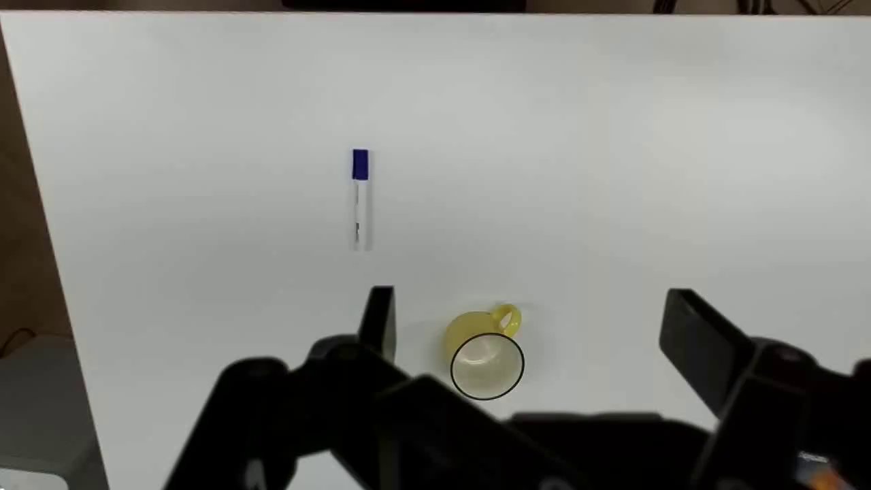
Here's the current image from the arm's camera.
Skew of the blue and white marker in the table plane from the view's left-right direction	88°
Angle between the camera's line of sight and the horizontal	73°
